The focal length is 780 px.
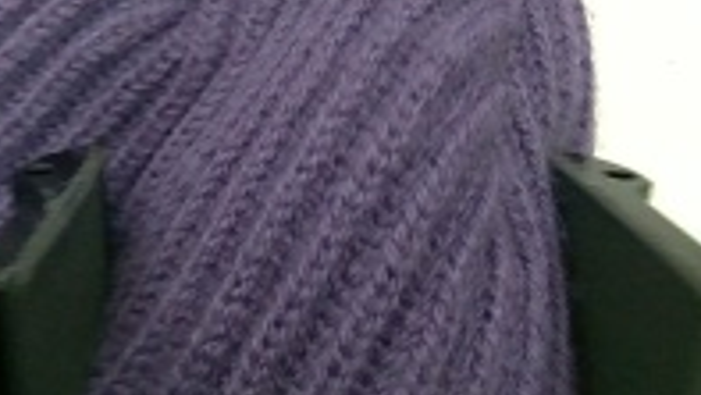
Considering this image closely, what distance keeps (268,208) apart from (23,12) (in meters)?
0.038

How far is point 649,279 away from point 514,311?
0.050 feet

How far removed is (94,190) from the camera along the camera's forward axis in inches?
3.13

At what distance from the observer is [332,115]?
0.086 meters

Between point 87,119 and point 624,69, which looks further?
point 624,69

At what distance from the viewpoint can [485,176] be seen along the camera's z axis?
0.300ft

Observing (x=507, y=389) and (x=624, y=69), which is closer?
(x=507, y=389)

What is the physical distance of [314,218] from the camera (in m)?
0.083

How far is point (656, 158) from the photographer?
0.128 m

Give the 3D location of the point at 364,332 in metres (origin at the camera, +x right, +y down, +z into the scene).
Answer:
(0.001, 0.014, 0.082)

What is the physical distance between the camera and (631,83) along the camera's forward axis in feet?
0.433

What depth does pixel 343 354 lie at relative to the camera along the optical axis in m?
0.081

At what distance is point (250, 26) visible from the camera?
0.304ft

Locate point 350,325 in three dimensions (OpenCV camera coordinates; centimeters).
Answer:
(0.0, 1.3, 8.2)

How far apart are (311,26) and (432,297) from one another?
34 millimetres

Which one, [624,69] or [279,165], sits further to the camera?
[624,69]

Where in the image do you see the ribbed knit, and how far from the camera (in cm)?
(204, 97), 8.9 cm
